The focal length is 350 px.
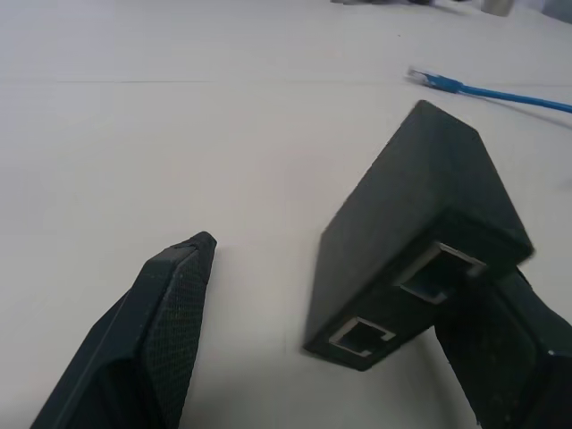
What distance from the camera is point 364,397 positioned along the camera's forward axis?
0.284 ft

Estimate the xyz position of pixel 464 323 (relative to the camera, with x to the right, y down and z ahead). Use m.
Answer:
(0.036, 0.022, 0.071)

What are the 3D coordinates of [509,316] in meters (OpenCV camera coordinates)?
(0.040, 0.018, 0.062)

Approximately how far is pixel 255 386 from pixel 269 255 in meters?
0.04

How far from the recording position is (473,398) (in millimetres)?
68

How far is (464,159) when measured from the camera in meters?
0.07

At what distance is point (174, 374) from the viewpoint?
0.07 m

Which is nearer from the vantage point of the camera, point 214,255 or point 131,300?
point 131,300

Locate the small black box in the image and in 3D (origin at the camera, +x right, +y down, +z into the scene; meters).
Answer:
[414,232], at (0.022, 0.003, 0.061)

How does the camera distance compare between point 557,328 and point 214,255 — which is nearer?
point 557,328

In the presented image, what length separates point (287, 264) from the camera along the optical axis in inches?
4.36

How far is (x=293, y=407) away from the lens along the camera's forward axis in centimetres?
8.2

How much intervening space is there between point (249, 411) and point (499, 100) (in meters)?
0.28

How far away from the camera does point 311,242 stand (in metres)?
0.12

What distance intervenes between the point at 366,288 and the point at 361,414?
0.04 metres

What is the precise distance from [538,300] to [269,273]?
0.222 feet

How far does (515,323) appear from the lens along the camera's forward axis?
0.199ft
